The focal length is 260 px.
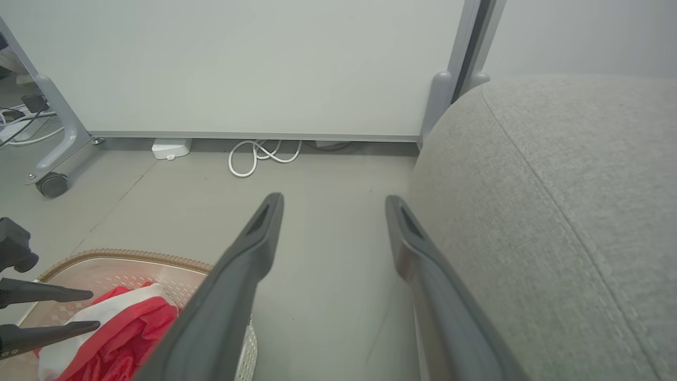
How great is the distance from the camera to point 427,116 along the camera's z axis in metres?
0.626

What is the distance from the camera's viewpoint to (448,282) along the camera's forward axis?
67mm

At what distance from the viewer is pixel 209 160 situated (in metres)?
0.736

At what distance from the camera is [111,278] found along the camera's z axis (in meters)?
0.363

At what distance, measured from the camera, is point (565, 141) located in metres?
0.177

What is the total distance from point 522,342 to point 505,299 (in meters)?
0.024

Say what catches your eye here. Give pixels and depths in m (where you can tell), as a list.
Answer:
- castor (51, 186): 0.622 m
- pale panel (264, 64): 0.563 m
- small white box (170, 148): 0.735 m
- looped white cable (259, 156)

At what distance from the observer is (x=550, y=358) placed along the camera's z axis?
117 mm

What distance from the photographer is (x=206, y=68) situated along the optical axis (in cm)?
57.6

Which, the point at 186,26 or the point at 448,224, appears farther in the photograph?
the point at 186,26

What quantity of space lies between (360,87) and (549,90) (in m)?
0.408

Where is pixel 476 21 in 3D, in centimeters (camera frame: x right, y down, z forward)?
(27.0, -32.2, 48.7)

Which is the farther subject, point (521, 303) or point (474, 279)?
point (474, 279)

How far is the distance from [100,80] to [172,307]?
0.609m

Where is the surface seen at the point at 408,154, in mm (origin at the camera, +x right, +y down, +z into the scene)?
(205, -98, 742)

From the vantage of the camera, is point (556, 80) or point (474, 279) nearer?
point (474, 279)

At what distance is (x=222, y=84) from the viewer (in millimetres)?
601

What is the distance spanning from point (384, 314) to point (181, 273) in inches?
12.49
